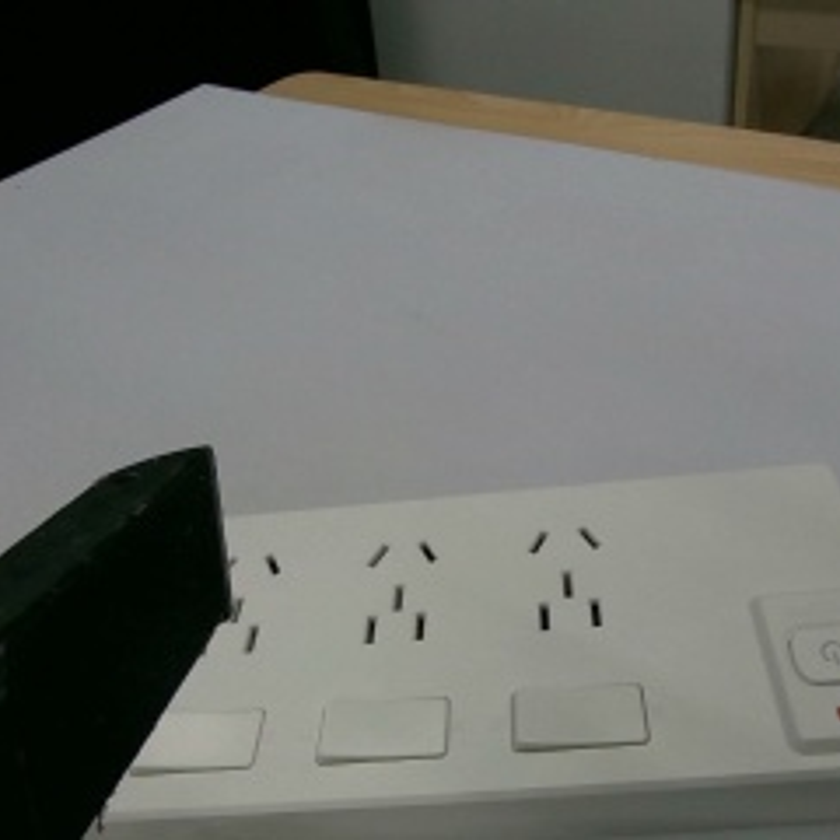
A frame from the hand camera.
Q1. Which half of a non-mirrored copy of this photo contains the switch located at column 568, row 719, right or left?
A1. right

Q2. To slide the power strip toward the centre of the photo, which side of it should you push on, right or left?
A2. right

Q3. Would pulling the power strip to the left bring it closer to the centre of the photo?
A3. yes

